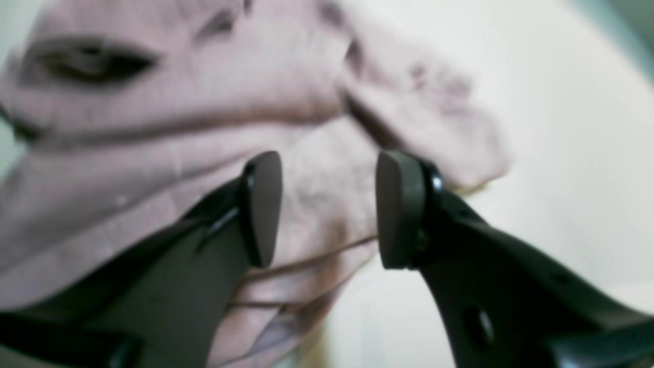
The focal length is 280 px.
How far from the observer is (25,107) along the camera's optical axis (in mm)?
147

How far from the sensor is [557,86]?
1.018 ft

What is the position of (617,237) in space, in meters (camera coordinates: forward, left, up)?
(0.263, -0.275, -0.049)

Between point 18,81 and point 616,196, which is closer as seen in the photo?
point 18,81

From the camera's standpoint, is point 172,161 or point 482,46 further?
point 482,46

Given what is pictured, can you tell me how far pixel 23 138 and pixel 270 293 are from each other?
0.535ft

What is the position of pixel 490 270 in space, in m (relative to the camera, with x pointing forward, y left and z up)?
(0.064, -0.037, -0.019)

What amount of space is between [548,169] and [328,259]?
0.239 meters

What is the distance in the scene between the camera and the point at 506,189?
0.790 ft

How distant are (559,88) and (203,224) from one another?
0.394 meters

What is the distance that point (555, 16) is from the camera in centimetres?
35.8

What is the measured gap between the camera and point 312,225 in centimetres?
16.0

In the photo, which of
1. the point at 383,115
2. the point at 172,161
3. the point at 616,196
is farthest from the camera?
the point at 616,196

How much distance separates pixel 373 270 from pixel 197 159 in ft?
0.414

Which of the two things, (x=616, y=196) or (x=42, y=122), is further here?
(x=616, y=196)

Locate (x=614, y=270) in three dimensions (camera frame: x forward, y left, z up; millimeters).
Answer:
(249, -258, -77)

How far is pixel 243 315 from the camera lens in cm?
14.4

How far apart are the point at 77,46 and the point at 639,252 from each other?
476 millimetres

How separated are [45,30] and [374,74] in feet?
0.624

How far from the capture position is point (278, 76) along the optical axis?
6.15 inches

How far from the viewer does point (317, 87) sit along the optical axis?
6.46 inches

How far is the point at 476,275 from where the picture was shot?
68 mm

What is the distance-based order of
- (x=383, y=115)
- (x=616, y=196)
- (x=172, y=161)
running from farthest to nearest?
(x=616, y=196) → (x=383, y=115) → (x=172, y=161)
